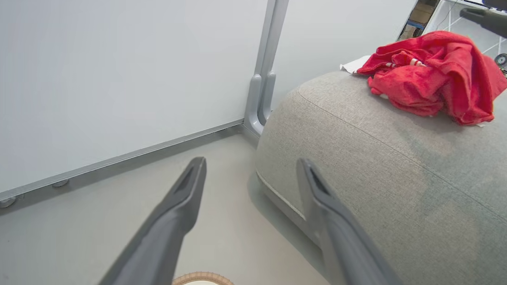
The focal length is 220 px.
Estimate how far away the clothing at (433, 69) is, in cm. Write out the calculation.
True size ≈ 14.6 cm
Endpoints: (421, 116), (444, 31)
Apparent size = sqrt((444 - 421)^2 + (116 - 31)^2) = 88 px
Depth = focal length * true size / apparent size = 220 * 14.6 / 88 = 36.5 cm
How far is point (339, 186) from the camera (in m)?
0.385
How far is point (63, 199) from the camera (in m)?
0.523
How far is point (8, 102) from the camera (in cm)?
35.8
